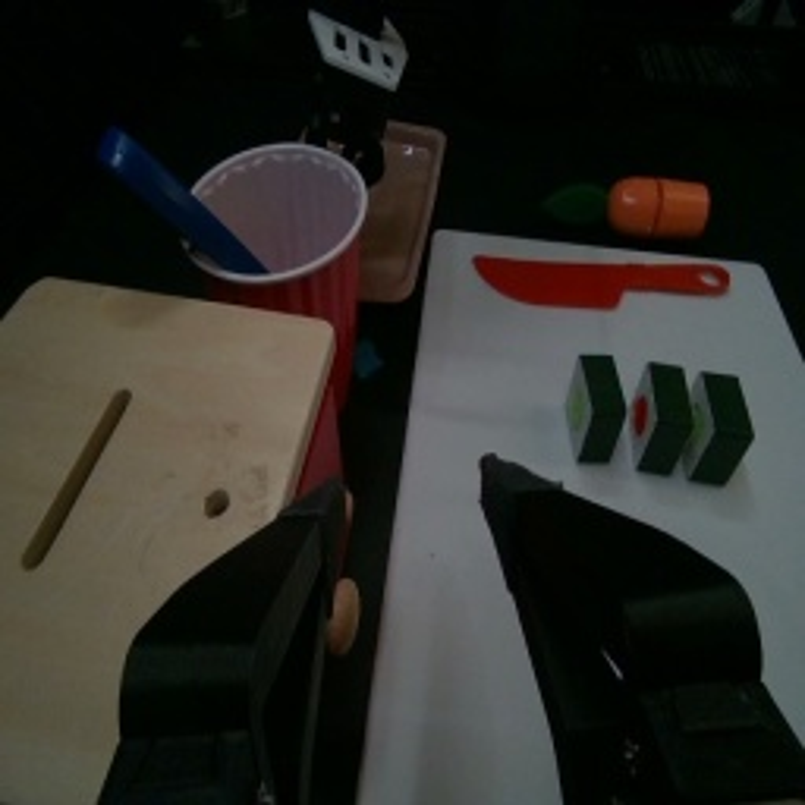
Q1. How much length does the orange toy have, in inches? Leave out the unit.
A1. 3.0

Q2. What's the camera depth reading for the white cutting board, in inches? Leave out the unit.
A2. 12.8

Q3. Let me know the depth of the blue knife @ <174, 196>. (in inches) Leave out the unit.
A3. 7.5

Q4. Which is the closer of the two, the wooden box or the red knife @ <599, 284>?
A4. wooden box

